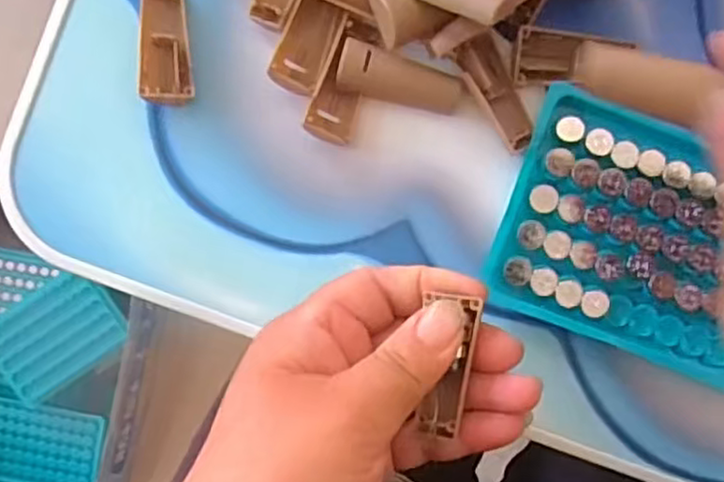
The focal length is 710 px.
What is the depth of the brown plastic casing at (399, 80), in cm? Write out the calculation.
Edges: (338, 60), (461, 103)
Physical size ≈ 5.2 cm
Size in pixels = sqrt((461 - 338)^2 + (103 - 60)^2) = 130 px
Depth = focal length * physical size / size in pixels = 710 * 5.2 / 130 = 28.4 cm
